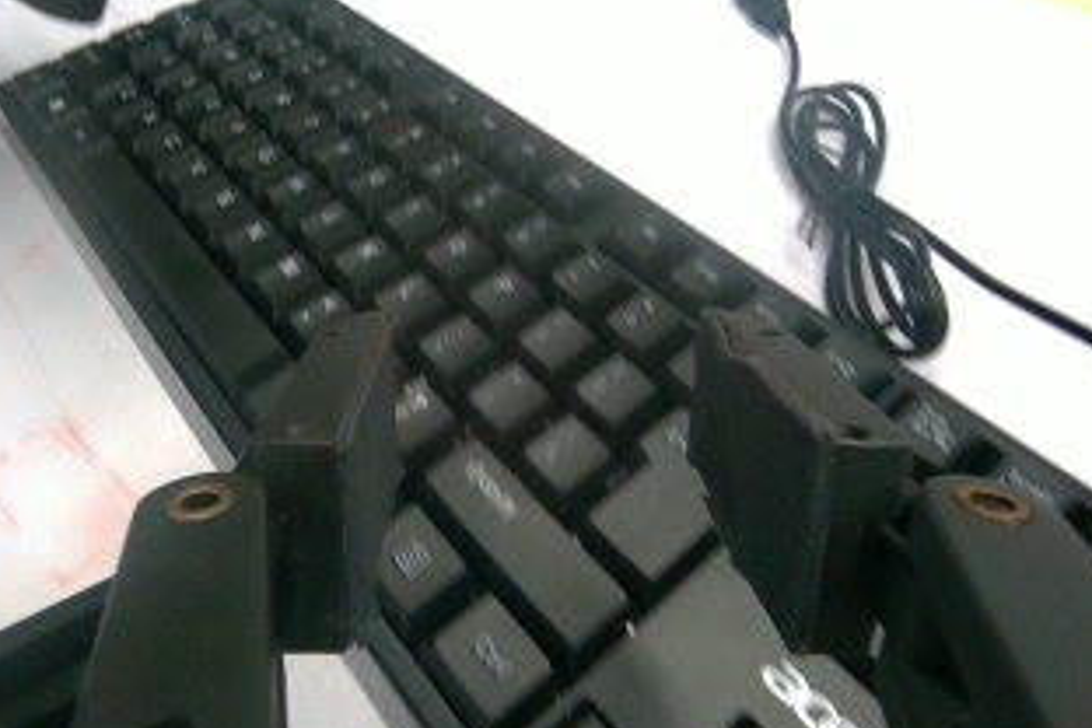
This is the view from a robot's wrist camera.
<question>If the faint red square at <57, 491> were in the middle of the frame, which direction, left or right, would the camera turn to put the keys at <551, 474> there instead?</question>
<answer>right</answer>
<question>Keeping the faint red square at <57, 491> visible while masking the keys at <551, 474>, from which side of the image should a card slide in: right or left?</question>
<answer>right</answer>
